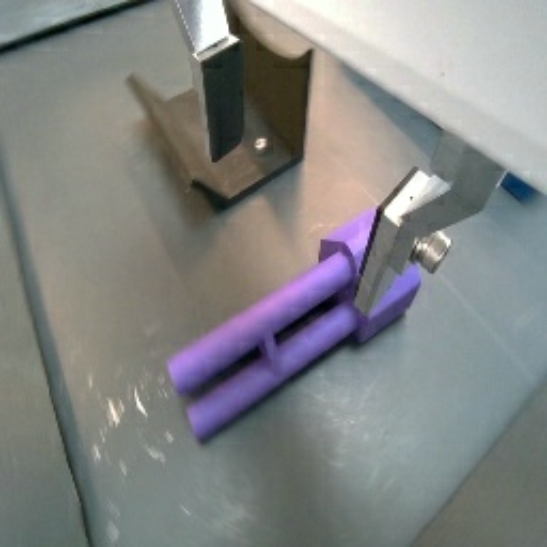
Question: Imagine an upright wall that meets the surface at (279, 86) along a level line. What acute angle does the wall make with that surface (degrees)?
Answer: 2 deg.

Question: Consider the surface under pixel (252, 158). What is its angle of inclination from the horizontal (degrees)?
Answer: 1 deg.

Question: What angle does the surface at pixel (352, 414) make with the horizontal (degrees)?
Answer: 0 deg.

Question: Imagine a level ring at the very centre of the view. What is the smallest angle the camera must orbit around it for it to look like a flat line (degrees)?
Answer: 55 deg.

